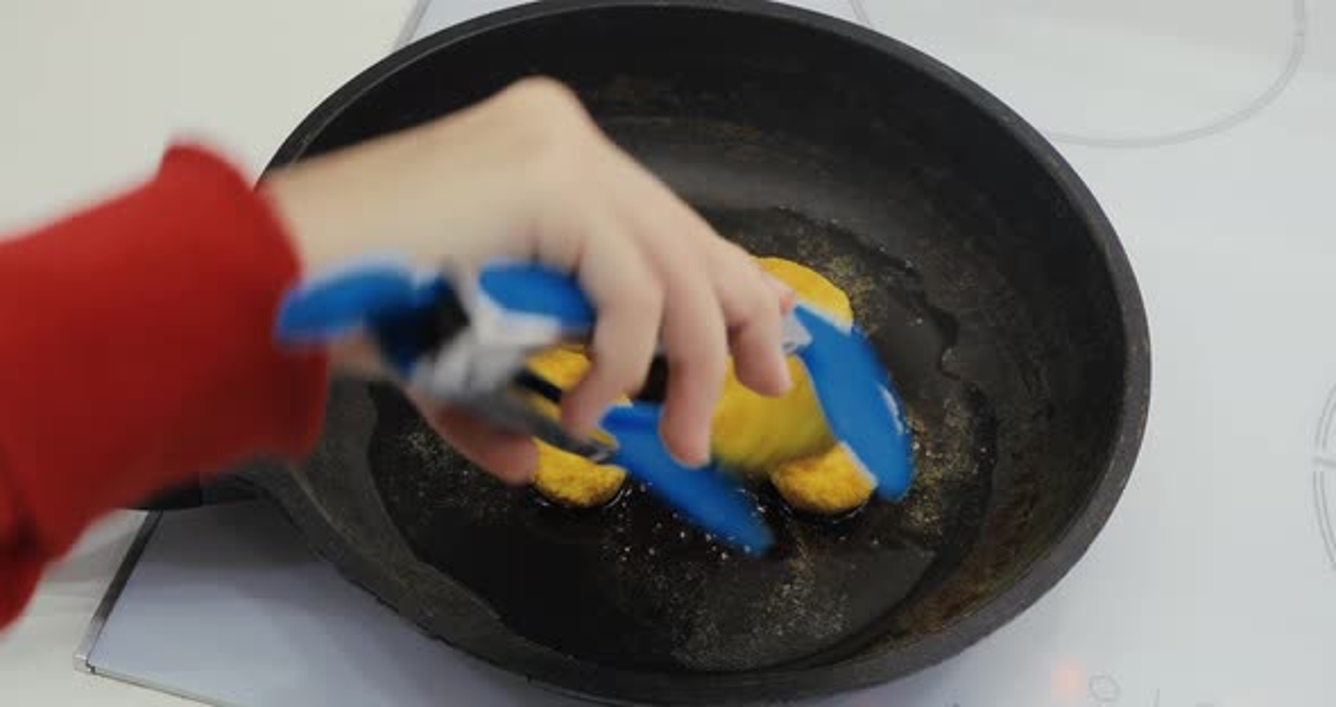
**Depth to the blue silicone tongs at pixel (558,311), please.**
0.465 meters or so.

